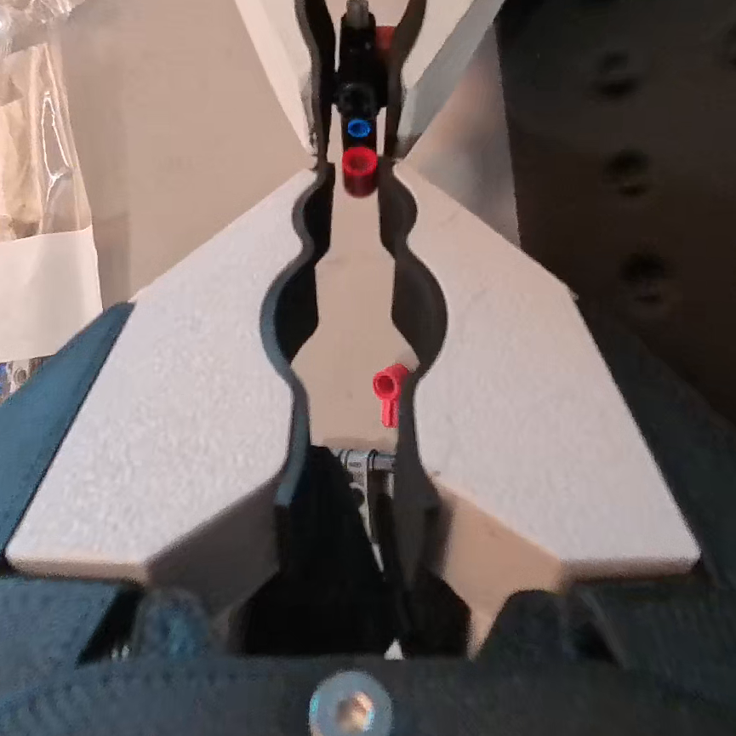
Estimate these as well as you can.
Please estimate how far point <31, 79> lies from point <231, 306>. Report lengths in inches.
about 7.8 inches
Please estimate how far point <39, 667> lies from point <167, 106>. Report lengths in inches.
about 7.8 inches
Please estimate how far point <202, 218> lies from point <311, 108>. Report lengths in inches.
about 3.6 inches
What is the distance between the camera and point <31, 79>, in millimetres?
about 230 millimetres
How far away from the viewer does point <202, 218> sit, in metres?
about 0.212 metres
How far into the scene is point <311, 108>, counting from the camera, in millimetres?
about 130 millimetres
